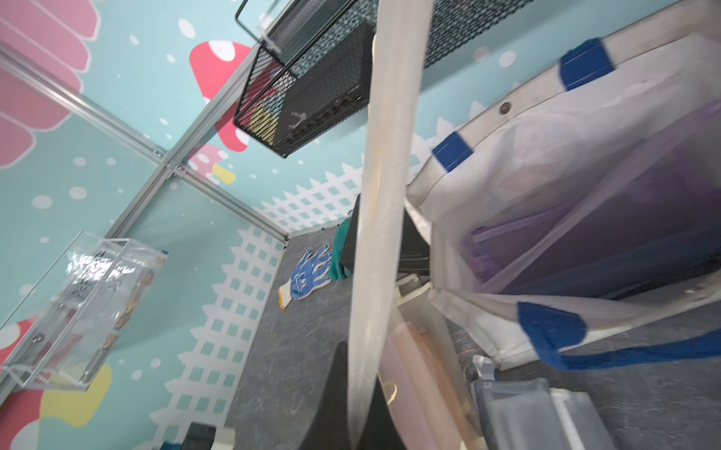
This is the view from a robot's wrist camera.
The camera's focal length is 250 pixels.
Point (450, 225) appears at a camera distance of thirty-five centimetres.
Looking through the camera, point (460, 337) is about forty centimetres away.
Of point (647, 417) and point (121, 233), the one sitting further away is point (121, 233).
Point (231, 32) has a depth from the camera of forty-three centimetres.
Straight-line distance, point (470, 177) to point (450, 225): seven centimetres.
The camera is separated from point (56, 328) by forty-eight centimetres.
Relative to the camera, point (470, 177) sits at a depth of thirty-two centimetres.
